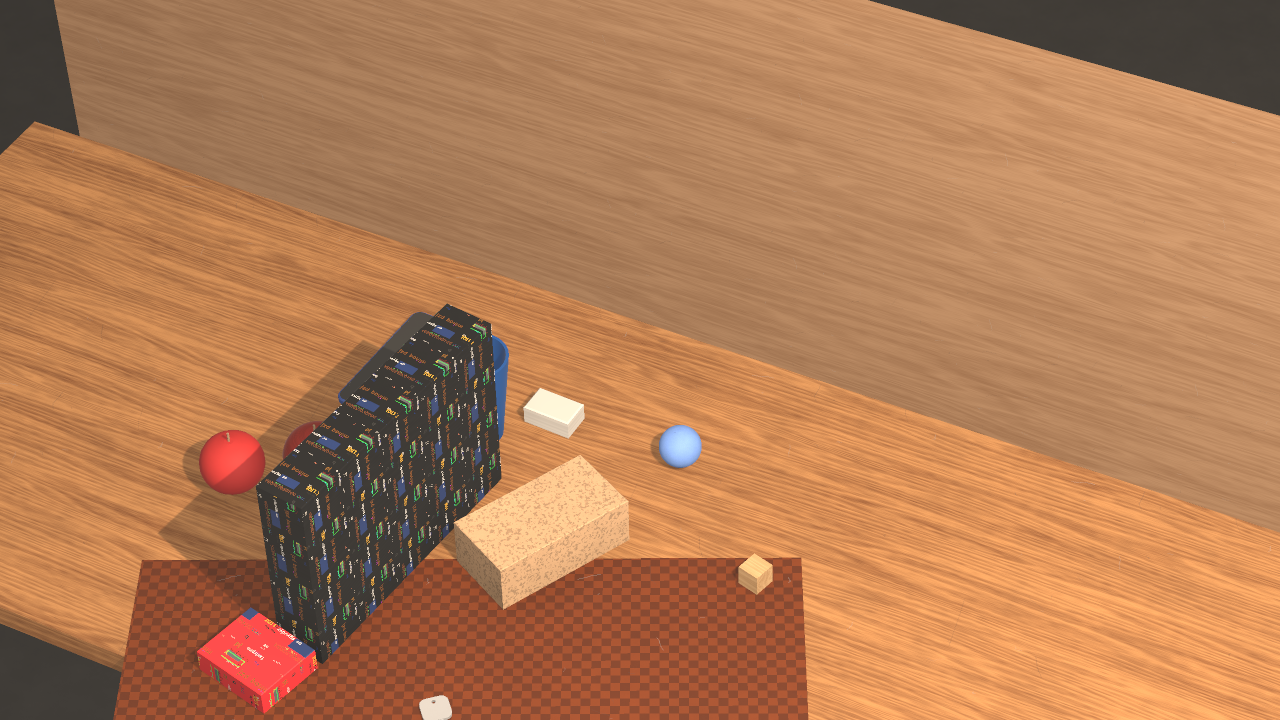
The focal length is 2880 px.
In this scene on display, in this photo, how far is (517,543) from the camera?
2.724 meters

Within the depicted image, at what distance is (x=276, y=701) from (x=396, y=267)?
607 mm

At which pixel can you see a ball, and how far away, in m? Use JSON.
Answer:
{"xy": [680, 446], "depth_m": 2.842}

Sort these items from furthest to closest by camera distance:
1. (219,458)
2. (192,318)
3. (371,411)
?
(192,318), (219,458), (371,411)

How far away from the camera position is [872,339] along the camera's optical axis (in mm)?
3009

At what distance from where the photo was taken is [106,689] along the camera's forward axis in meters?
3.716

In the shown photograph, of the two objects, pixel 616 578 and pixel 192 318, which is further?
pixel 192 318

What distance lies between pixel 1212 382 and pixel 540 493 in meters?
0.669

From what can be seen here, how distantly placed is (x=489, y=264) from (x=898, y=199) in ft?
1.809

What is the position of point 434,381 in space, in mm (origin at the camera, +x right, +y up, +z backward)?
(-190, -20, -2666)

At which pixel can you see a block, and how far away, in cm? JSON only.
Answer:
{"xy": [755, 574], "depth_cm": 273.6}

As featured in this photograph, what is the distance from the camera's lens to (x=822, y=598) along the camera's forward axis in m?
2.743

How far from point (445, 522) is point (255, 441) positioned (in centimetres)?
21.0

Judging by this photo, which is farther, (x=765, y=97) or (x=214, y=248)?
(x=214, y=248)

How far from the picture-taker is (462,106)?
3.069 metres

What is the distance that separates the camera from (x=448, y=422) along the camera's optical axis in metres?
2.720

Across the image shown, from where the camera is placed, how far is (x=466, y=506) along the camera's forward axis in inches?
111.02

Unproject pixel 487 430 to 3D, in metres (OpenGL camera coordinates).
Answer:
(-0.148, -0.068, -2.796)

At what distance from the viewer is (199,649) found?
2.672 metres
